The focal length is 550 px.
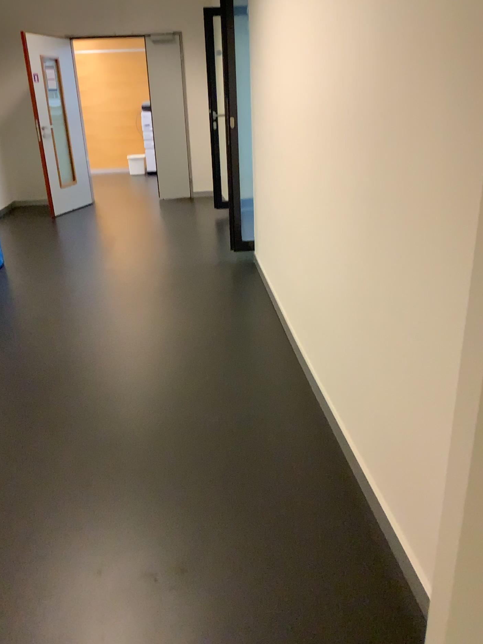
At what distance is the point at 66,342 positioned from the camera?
10.2ft

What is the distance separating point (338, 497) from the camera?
6.08 ft

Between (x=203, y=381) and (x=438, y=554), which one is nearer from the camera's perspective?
(x=438, y=554)

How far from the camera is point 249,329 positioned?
3194mm

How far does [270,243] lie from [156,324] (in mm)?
875

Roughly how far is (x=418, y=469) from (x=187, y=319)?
7.04 feet

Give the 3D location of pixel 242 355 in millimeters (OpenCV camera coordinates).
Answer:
(3, 175, 2895)

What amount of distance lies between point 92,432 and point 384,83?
1.69 m

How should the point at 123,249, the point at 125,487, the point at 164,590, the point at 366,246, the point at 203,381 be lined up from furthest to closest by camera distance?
the point at 123,249 > the point at 203,381 > the point at 125,487 > the point at 366,246 > the point at 164,590

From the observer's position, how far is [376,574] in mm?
1557

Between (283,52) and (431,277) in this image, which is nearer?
(431,277)

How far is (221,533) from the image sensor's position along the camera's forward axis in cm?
172

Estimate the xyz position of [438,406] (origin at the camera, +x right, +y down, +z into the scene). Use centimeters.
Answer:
(45, 19, 126)

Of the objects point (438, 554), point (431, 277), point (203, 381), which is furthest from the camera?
point (203, 381)

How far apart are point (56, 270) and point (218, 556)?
332 centimetres

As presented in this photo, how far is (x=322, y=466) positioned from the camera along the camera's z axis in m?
2.01

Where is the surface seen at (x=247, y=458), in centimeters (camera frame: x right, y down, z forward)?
(2, 51, 208)

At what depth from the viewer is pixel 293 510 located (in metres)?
1.80

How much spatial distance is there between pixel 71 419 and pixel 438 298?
67.3 inches

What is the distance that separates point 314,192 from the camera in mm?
2296

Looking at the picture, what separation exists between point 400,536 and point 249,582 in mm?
440

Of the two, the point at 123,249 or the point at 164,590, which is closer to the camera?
the point at 164,590

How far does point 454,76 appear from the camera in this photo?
3.51ft
